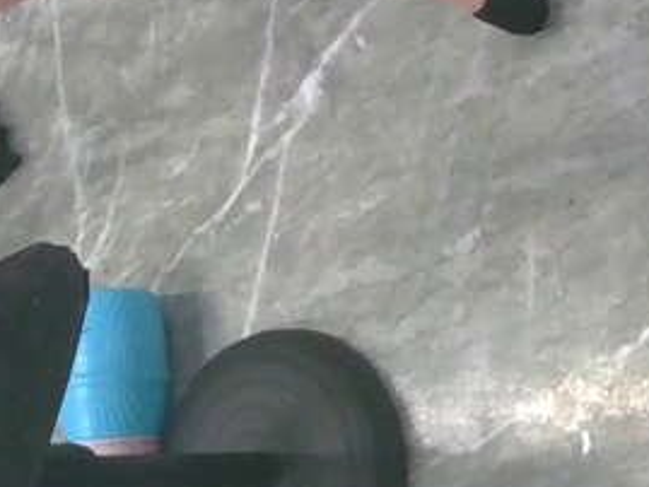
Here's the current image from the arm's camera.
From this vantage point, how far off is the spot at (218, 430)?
0.427 m or so.
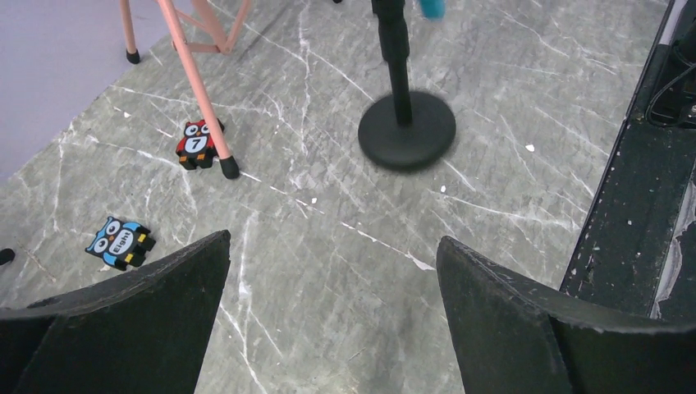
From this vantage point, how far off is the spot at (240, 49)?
0.569 m or so.
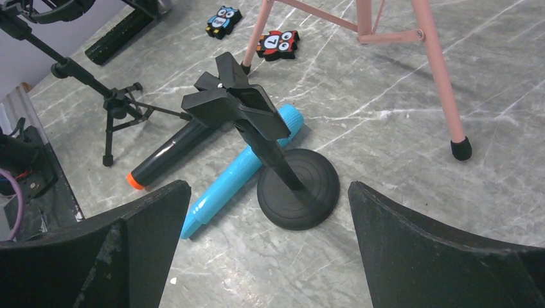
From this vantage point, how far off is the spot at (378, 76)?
0.412 m or so.
